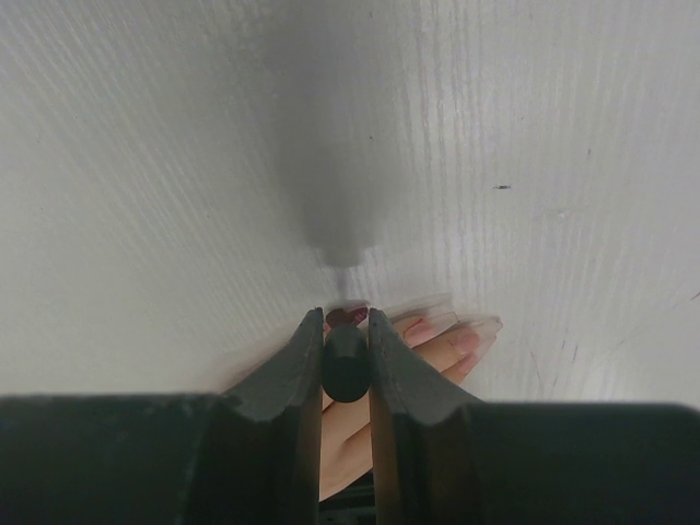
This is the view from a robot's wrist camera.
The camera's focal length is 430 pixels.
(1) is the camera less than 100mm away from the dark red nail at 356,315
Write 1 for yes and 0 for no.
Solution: 0
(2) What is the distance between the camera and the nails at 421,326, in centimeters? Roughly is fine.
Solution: 18cm
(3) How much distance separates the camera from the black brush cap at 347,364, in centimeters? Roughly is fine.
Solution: 12cm
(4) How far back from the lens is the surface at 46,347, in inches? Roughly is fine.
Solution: 8in
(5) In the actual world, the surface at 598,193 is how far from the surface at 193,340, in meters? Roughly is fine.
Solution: 0.17m
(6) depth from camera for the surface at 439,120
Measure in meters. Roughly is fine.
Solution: 0.13m
